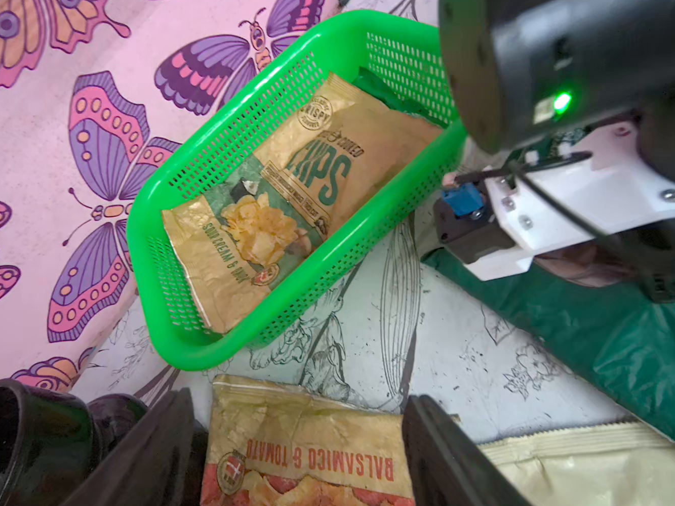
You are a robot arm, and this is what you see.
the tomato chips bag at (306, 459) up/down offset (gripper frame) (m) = 0.191 down
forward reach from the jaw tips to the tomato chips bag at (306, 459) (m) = 0.096
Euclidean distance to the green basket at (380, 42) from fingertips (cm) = 37.3
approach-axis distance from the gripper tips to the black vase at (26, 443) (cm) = 5.6
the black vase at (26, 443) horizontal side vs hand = left
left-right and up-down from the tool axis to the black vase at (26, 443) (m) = 0.155 left; 0.105 down
